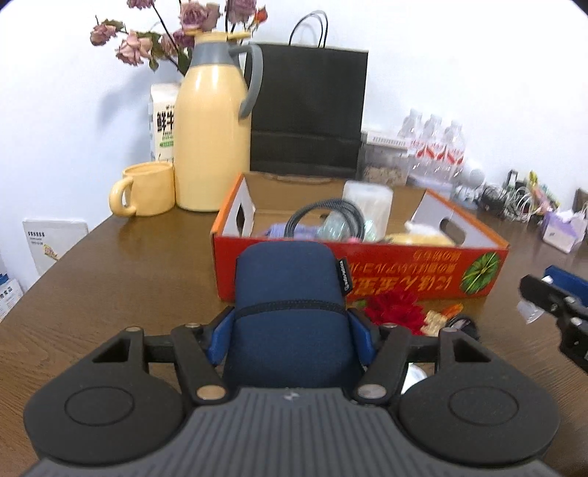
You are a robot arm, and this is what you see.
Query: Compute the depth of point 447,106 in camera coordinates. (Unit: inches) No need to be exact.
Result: 23 inches.
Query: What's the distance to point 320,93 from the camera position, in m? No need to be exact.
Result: 0.50 metres.
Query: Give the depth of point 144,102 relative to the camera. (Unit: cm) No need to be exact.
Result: 58 centimetres.
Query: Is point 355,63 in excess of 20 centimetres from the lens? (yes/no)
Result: Yes.
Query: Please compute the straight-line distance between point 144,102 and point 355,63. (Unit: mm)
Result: 535 millimetres.
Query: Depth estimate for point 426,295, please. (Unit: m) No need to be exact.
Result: 0.27 metres.
